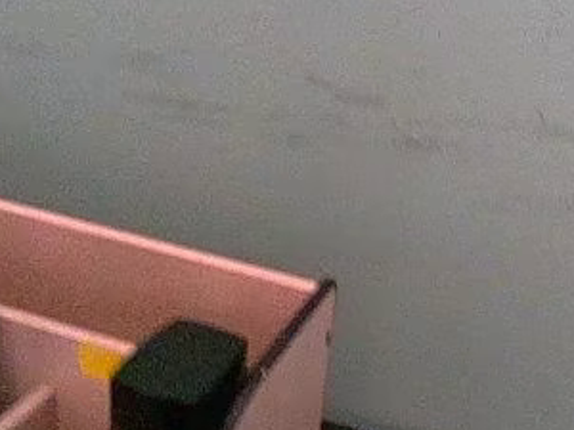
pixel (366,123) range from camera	0.36 meters
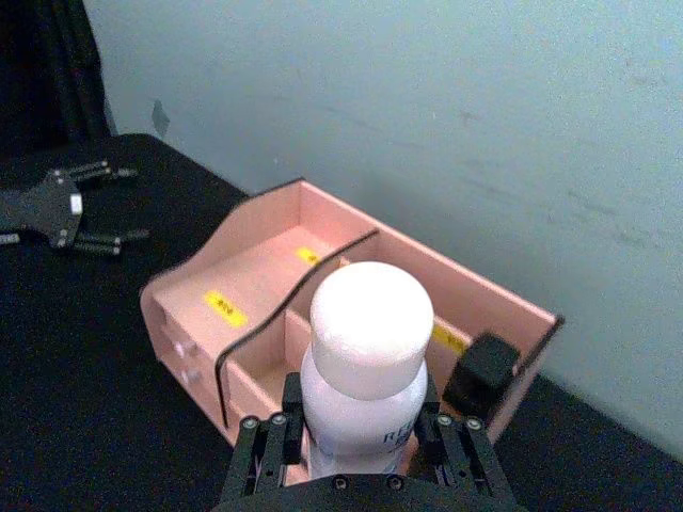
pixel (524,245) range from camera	0.40 meters
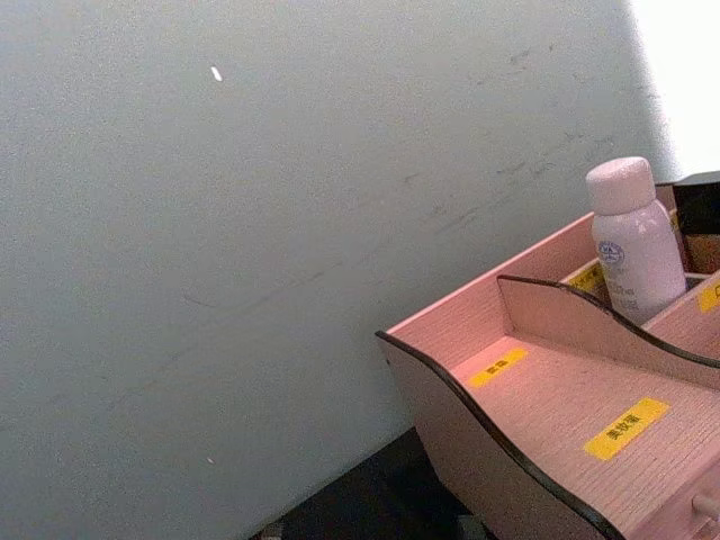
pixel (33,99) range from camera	0.29 meters
